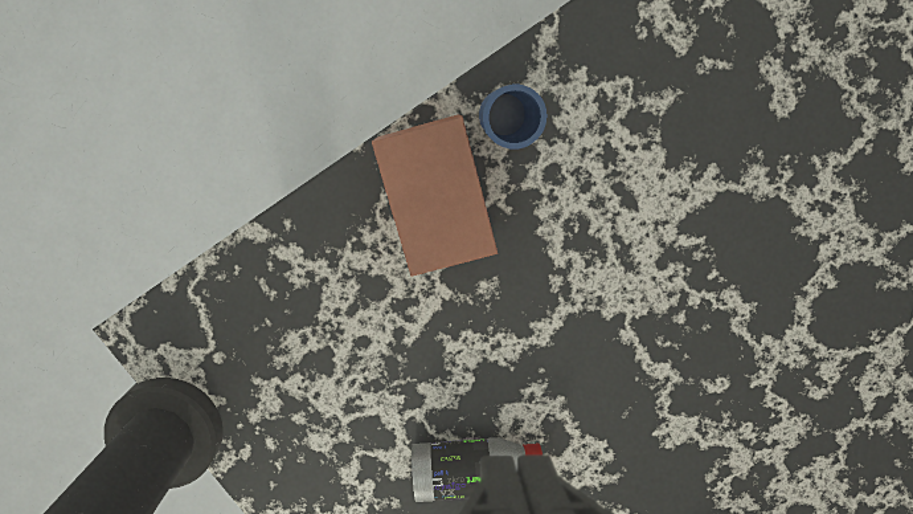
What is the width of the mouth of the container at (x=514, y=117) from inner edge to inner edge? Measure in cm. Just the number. 3.3
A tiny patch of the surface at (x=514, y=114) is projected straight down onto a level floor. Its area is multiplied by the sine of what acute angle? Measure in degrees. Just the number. 90
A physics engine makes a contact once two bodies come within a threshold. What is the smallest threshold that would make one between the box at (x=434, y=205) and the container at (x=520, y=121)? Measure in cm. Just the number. 1.2
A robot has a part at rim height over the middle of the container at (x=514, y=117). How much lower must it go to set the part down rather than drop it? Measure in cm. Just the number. 5.6
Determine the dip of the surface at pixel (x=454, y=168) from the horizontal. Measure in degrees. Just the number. 0
